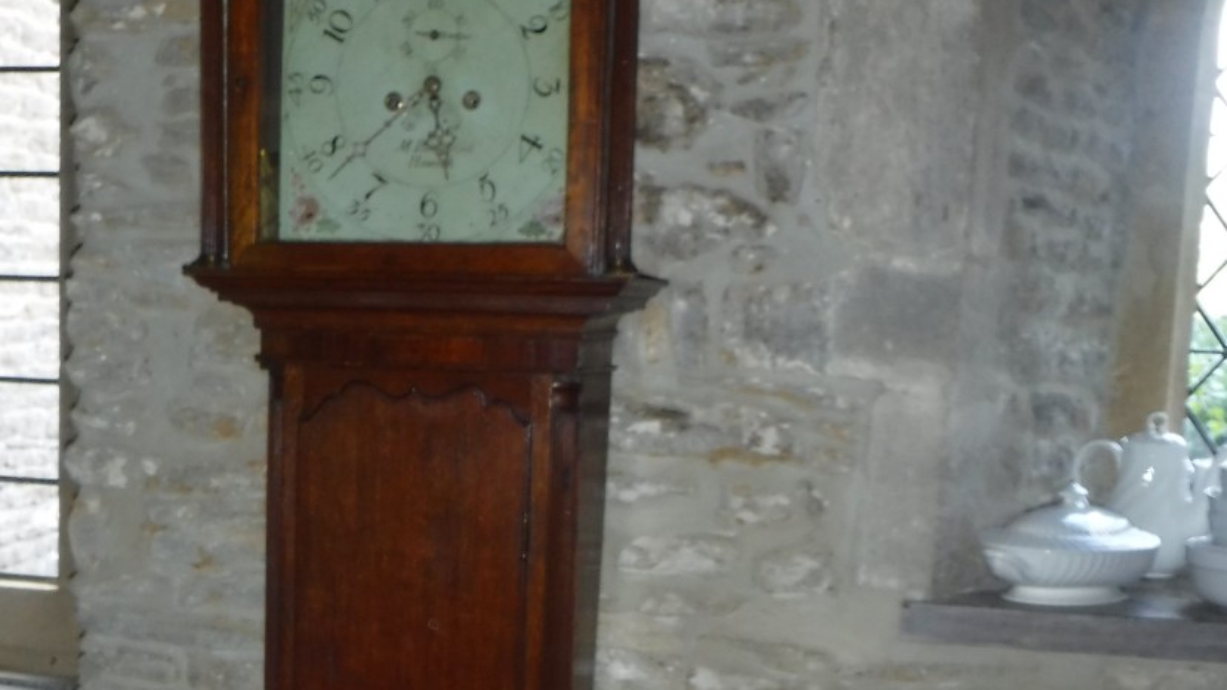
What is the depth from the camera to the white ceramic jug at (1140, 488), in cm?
253.3
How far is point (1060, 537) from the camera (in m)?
2.328
